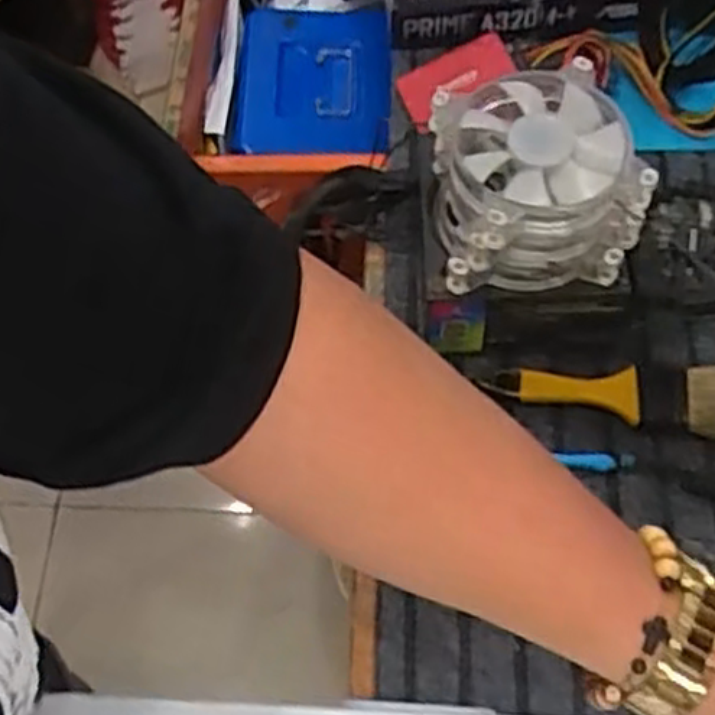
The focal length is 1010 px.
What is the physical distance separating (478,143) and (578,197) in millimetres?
91

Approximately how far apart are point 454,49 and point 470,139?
225 mm

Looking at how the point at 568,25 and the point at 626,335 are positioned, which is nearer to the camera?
the point at 626,335

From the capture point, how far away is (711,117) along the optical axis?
0.871 m

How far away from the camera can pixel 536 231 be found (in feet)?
2.180

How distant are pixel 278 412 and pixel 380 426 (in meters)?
0.040

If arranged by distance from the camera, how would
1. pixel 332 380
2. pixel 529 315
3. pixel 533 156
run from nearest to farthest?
pixel 332 380, pixel 533 156, pixel 529 315

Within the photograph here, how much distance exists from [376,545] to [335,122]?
65.7cm

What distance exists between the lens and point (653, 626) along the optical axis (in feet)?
1.310

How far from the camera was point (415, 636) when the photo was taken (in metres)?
0.692

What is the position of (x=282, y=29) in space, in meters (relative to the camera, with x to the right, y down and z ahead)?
(-0.080, -0.351, 1.066)

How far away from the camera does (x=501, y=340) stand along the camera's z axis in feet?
2.498

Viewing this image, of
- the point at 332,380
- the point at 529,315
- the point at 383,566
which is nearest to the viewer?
the point at 332,380

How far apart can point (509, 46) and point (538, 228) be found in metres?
0.290

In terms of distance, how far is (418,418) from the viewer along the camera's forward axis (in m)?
0.395

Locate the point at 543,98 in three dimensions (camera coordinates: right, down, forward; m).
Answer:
(0.131, -0.182, 0.704)

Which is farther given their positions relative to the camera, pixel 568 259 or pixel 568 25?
pixel 568 25

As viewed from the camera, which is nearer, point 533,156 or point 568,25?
point 533,156

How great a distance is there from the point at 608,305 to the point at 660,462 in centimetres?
11.9

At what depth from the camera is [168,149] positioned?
0.368 m

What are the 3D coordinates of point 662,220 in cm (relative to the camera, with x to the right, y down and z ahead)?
(24.1, -10.9, 79.6)

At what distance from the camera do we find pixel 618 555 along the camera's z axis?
15.91 inches

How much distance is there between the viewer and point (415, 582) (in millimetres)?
426
